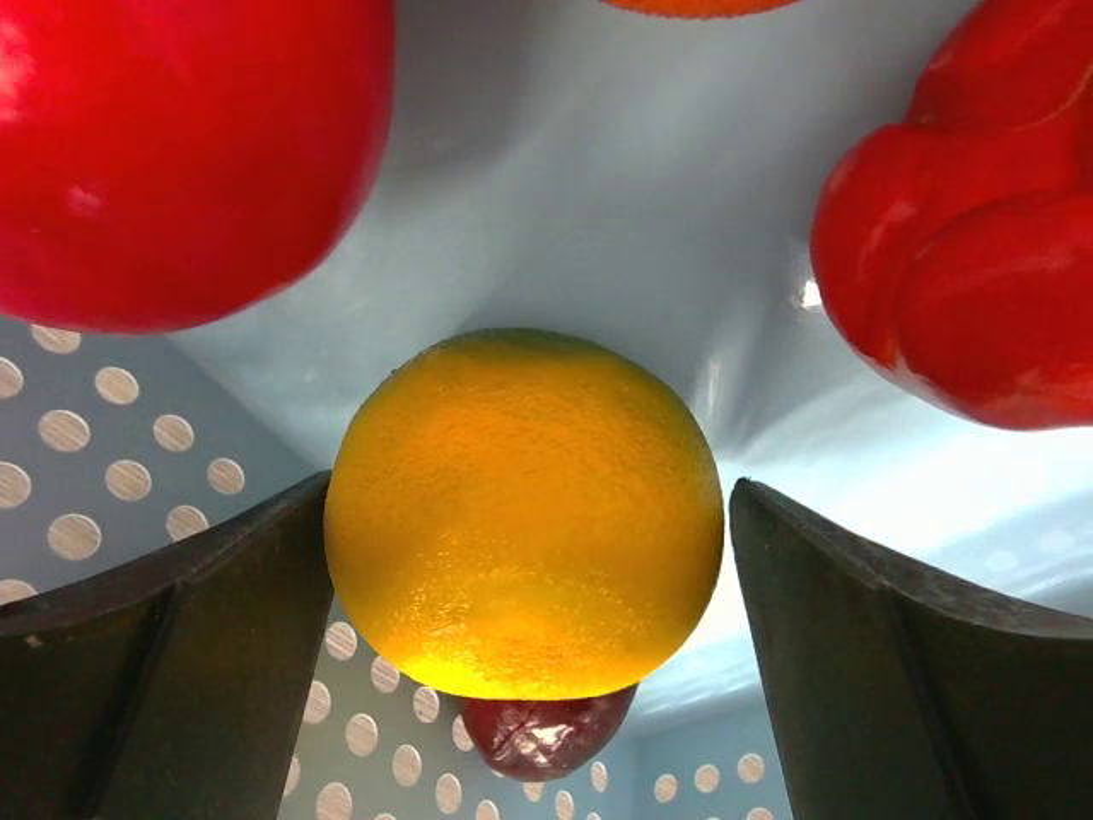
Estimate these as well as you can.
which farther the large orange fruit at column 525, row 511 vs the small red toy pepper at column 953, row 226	large orange fruit
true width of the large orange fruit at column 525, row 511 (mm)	76
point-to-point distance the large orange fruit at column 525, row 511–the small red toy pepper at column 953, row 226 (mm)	75
